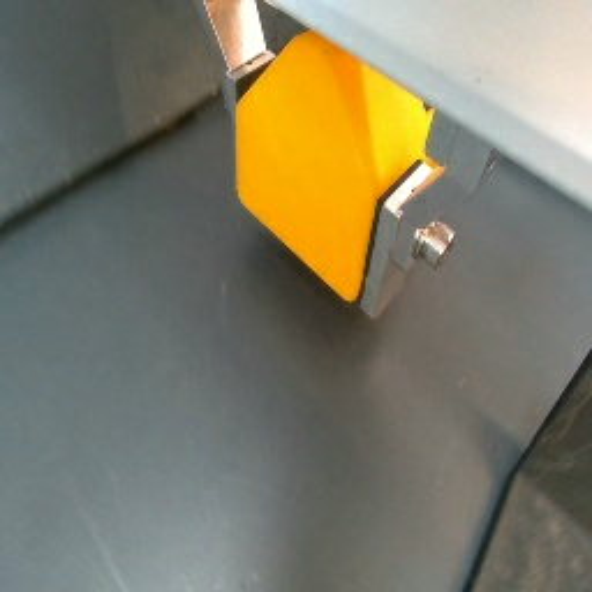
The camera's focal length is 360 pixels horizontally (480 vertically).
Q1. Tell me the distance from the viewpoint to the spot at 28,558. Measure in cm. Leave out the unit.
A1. 10.8

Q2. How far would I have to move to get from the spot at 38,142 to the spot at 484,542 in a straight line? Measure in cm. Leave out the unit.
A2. 22.1

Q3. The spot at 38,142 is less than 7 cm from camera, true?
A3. No.

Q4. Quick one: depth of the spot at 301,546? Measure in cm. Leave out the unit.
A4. 11.1

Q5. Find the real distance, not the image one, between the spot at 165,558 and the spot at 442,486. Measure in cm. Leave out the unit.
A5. 9.0

